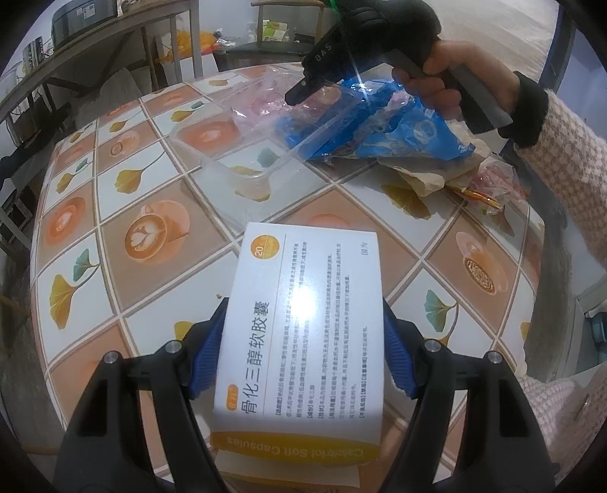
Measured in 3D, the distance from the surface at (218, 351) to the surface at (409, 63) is 0.240 metres.
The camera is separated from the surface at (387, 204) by 0.197 metres.
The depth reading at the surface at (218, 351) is 0.089 metres.
